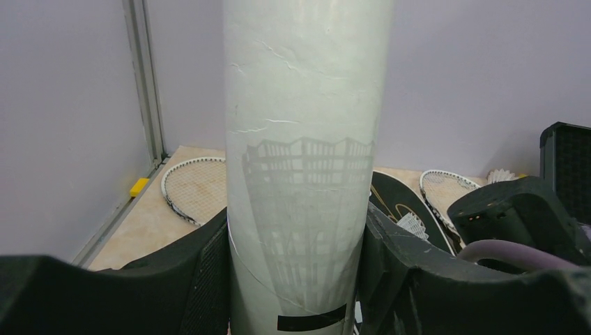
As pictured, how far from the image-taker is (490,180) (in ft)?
2.236

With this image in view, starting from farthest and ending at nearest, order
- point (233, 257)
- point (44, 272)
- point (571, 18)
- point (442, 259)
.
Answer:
point (571, 18)
point (233, 257)
point (442, 259)
point (44, 272)

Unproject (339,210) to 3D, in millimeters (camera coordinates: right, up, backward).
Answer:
(12, -13, -91)

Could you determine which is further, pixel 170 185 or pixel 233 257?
pixel 170 185

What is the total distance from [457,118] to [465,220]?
0.522 meters

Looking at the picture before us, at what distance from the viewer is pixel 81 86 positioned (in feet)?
1.479

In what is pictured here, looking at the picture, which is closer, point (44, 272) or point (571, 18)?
point (44, 272)

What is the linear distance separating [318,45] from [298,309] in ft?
0.260

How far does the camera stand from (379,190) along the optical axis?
0.613 metres

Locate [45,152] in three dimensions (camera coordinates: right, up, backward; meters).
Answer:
(-0.342, 0.020, -0.399)

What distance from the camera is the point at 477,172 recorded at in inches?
29.33

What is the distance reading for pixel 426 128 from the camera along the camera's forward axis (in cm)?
68.5

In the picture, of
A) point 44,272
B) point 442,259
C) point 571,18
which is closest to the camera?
point 44,272

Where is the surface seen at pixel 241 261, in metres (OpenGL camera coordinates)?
(-0.019, -0.031, -0.098)

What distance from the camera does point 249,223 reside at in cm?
9.2

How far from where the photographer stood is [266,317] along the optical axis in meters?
0.098

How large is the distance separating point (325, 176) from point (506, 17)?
2.217 ft

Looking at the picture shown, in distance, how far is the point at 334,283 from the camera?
0.098 m

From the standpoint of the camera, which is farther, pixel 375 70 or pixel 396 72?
pixel 396 72

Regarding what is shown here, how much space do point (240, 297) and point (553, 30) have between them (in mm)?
759

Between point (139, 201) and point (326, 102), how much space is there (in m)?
0.546

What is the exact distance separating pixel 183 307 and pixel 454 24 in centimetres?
67.2

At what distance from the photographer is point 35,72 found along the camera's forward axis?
37.0 centimetres
